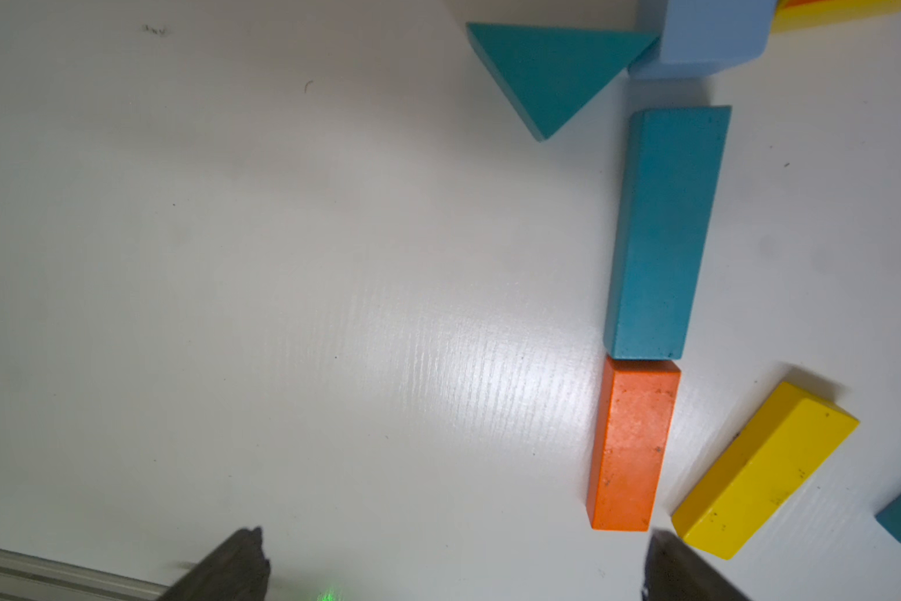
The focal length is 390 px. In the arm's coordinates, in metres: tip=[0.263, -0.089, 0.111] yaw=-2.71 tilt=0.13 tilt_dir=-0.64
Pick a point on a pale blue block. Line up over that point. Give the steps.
Pale blue block: at (706, 26)
Where the gripper would land: (467, 362)
Gap right in the image ~ 0.069 m
Gap up in the image ~ 0.118 m
Image right, in the arm's axes = (cos(yaw), sin(yaw)) = (cos(-2.71), sin(-2.71)) = (-0.908, -0.418)
Image up, in the arm's axes = (-sin(yaw), cos(yaw)) = (0.418, -0.908)
Move = gap right * image right + gap up * image up = 0.069 * (-0.908, -0.418) + 0.118 * (0.418, -0.908) = (-0.013, -0.136) m
New position = tip + move = (0.263, -0.089) + (-0.013, -0.136) = (0.250, -0.225) m
Distance to move = sqrt((-0.013)**2 + (-0.136)**2) = 0.137 m
Lined up before the move (within 0.02 m)? 0.137 >= 0.02, so no
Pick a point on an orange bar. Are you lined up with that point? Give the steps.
Orange bar: at (631, 448)
Where the gripper would land: (467, 362)
Gap right in the image ~ 0.078 m
Gap up in the image ~ -0.034 m
Image right, in the arm's axes = (cos(yaw), sin(yaw)) = (cos(-2.71), sin(-2.71)) = (-0.908, -0.418)
Image up, in the arm's axes = (-sin(yaw), cos(yaw)) = (0.418, -0.908)
Move = gap right * image right + gap up * image up = 0.078 * (-0.908, -0.418) + (-0.034) * (0.418, -0.908) = (-0.085, -0.002) m
New position = tip + move = (0.263, -0.089) + (-0.085, -0.002) = (0.178, -0.091) m
Distance to move = sqrt((-0.085)**2 + (-0.002)**2) = 0.085 m
Lined up (within 0.02 m)? 0.085 >= 0.02, so no
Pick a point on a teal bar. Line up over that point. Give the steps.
Teal bar: at (664, 231)
Where the gripper would land: (467, 362)
Gap right in the image ~ 0.075 m
Gap up in the image ~ 0.061 m
Image right, in the arm's axes = (cos(yaw), sin(yaw)) = (cos(-2.71), sin(-2.71)) = (-0.908, -0.418)
Image up, in the arm's axes = (-sin(yaw), cos(yaw)) = (0.418, -0.908)
Move = gap right * image right + gap up * image up = 0.075 * (-0.908, -0.418) + 0.061 * (0.418, -0.908) = (-0.043, -0.087) m
New position = tip + move = (0.263, -0.089) + (-0.043, -0.087) = (0.220, -0.176) m
Distance to move = sqrt((-0.043)**2 + (-0.087)**2) = 0.097 m
Lined up before the move (within 0.02 m)? 0.097 >= 0.02, so no
